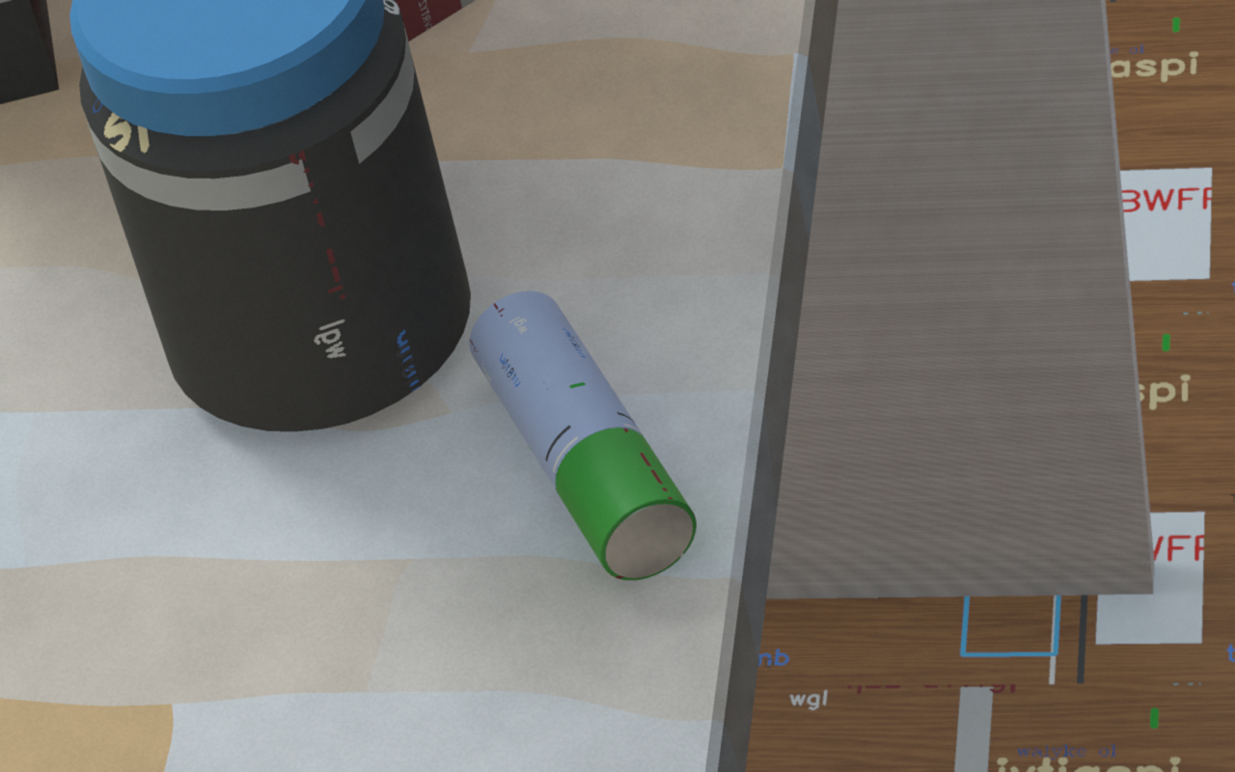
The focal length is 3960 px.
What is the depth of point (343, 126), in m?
0.780
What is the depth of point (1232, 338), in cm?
208.2
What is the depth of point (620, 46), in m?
0.909
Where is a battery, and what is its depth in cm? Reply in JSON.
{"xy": [582, 436], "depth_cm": 79.5}
